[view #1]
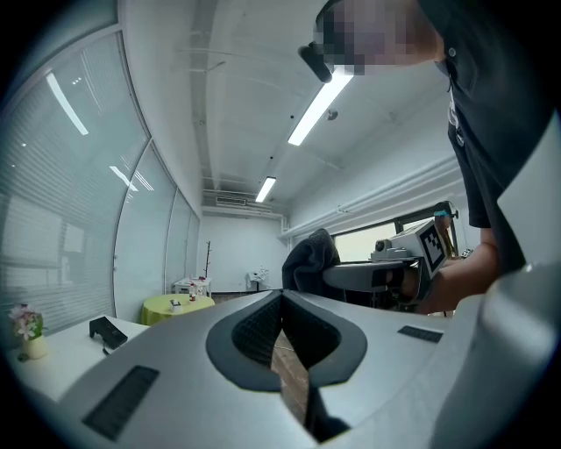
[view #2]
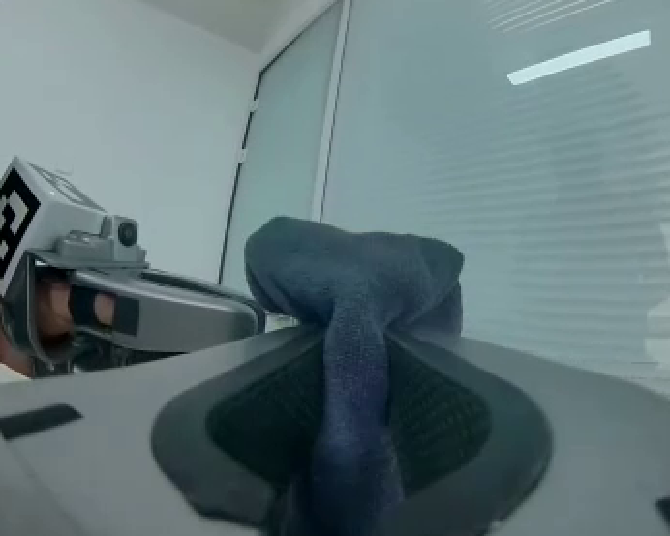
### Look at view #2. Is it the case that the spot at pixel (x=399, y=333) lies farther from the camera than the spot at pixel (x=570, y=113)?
Nope

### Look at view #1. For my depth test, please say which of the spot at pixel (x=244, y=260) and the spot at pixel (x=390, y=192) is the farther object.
spot at pixel (x=244, y=260)

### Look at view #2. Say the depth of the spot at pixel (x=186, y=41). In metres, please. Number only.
1.3

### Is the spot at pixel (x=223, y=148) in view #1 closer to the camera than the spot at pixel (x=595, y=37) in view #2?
Nope

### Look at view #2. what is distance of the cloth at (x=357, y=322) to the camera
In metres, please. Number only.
0.1

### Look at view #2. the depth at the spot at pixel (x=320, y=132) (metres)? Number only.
0.9

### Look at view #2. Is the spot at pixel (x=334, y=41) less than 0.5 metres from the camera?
Nope

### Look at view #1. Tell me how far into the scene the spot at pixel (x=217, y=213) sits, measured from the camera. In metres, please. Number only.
3.8

